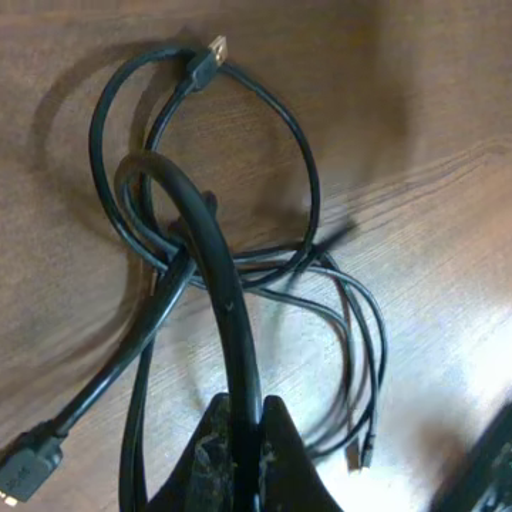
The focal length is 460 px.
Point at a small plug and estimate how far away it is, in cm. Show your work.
Location: (23, 462)
Edges: (6, 448), (41, 483)
Apparent span = sqrt((41 - 6)^2 + (483 - 448)^2) = 49 px
Physical span ≈ 2.3 cm
Depth = focal length * physical span / apparent span = 460 * 2.3 / 49 = 21.6 cm
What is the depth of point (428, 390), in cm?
44.1
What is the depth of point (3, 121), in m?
0.200
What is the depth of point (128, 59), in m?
0.235
